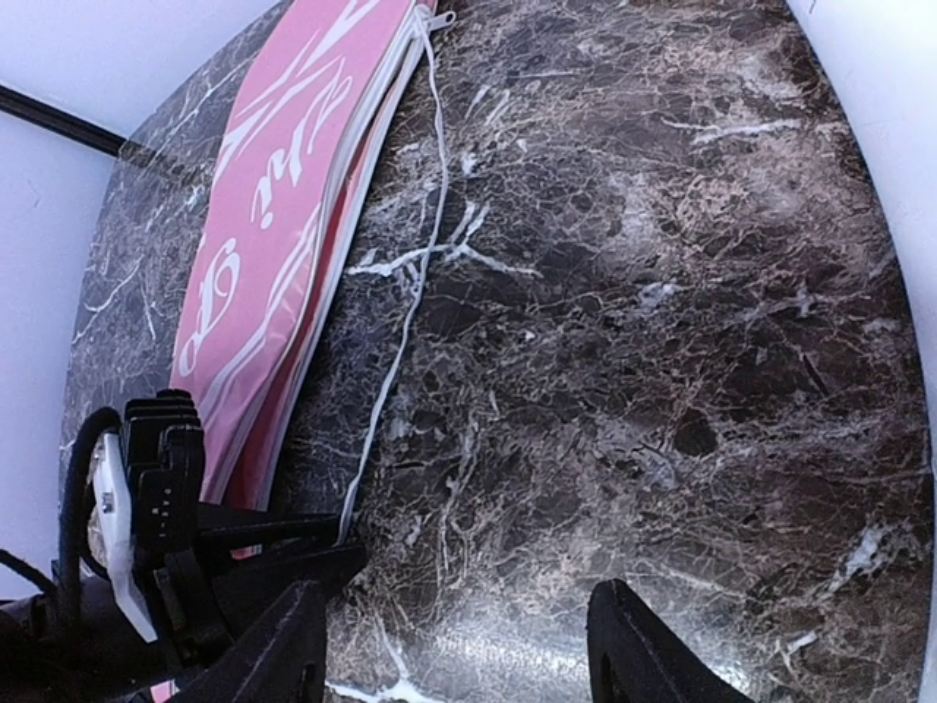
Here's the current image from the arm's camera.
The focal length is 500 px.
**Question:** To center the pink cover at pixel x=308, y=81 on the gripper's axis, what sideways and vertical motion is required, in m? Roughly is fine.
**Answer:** left: 0.11, up: 0.13

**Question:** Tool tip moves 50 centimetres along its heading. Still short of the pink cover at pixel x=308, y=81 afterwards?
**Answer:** No

